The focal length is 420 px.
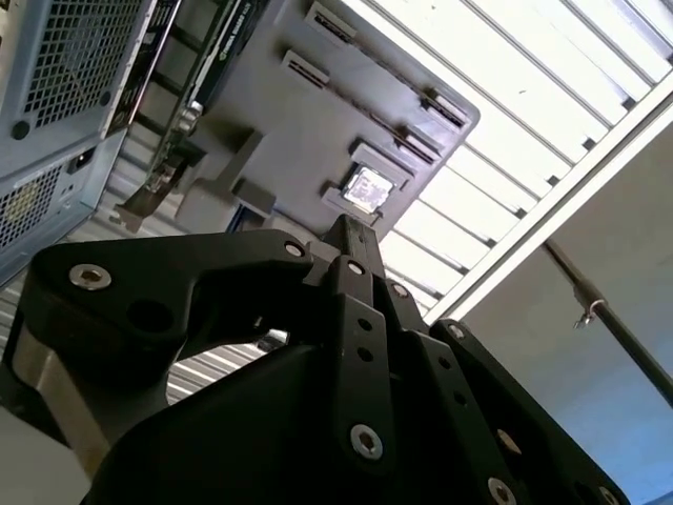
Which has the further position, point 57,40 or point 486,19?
point 486,19

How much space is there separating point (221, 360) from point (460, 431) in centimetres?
46.7

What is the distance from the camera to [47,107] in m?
0.217

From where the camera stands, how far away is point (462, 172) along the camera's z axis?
0.371m

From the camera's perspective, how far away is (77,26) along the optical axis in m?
0.203

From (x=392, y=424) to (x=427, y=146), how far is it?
1.025 feet

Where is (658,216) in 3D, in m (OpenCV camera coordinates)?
(0.816, -0.090, 1.038)

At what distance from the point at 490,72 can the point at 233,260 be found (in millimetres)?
310

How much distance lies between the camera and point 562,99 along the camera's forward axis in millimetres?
337

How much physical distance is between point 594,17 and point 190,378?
541 millimetres

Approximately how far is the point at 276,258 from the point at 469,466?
0.061m

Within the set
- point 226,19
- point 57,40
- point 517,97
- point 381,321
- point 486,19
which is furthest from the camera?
point 517,97

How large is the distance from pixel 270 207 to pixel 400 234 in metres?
0.128

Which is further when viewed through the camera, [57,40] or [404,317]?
[57,40]

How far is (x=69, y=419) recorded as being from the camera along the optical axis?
6.5 cm

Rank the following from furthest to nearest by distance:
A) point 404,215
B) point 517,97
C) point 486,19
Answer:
1. point 404,215
2. point 517,97
3. point 486,19

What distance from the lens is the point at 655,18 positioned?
306mm

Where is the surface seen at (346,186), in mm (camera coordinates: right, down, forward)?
(10, -57, 362)

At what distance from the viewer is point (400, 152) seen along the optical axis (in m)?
0.352

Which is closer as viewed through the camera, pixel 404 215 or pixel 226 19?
pixel 226 19

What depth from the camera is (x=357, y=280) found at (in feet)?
0.370

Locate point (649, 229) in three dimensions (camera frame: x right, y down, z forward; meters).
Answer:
(0.802, -0.056, 1.052)

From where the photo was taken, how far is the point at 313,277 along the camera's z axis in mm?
114
